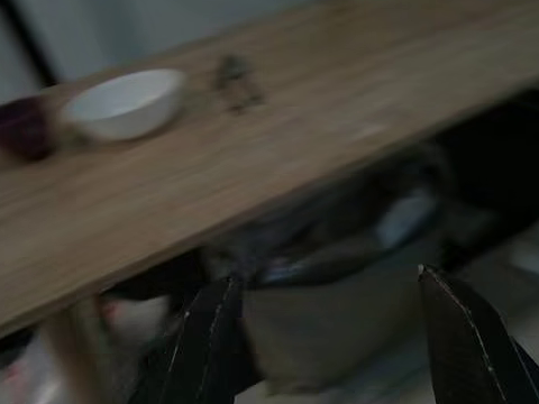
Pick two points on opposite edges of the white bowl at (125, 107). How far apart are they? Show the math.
Real size ≈ 14.1 cm
Edge pixels: (74, 125), (181, 89)
Apparent size = sqrt((181 - 74)^2 + (125 - 89)^2) = 113 px
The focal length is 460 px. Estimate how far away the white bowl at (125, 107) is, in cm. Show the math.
Depth = focal length * real size / apparent size = 460 * 14.1 / 113 = 57.4 cm
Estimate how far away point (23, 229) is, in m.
0.491
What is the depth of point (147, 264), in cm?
42.5
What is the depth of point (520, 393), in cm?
7.0
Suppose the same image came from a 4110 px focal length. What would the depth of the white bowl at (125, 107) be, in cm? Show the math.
Depth = focal length * real size / apparent size = 4110 * 14.1 / 113 = 512.8 cm
